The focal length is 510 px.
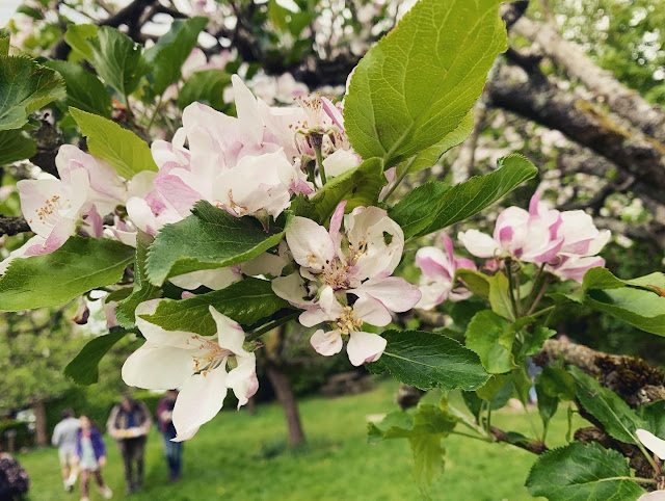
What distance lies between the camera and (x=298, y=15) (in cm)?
263

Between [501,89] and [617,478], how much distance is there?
250 centimetres

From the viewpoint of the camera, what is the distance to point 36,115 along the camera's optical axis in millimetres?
1137

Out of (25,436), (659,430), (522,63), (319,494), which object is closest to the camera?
(659,430)

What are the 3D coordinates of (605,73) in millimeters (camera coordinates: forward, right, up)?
(3354, 1783, 1158)

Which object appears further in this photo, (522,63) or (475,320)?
(522,63)

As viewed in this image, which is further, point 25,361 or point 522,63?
point 25,361

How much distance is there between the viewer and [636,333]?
10070 mm

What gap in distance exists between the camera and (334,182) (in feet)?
2.06

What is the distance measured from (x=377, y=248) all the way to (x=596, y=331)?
39.0 ft

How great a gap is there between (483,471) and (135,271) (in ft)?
25.8

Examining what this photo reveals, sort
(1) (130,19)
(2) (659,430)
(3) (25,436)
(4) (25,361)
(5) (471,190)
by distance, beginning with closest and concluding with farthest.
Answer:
(5) (471,190)
(2) (659,430)
(1) (130,19)
(4) (25,361)
(3) (25,436)

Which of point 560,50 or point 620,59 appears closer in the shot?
point 560,50

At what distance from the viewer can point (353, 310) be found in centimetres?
70

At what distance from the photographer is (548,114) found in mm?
2846

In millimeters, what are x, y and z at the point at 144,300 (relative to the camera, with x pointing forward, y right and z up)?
(661, -242, -65)

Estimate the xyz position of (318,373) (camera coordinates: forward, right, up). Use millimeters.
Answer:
(19375, -530, -4651)

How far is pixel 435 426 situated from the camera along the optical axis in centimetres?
128

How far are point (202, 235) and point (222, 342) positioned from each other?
5.1 inches

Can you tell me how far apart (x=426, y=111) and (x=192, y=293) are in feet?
1.28

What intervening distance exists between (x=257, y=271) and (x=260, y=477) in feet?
31.9

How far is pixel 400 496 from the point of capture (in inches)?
273

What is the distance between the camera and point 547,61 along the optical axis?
6312 millimetres
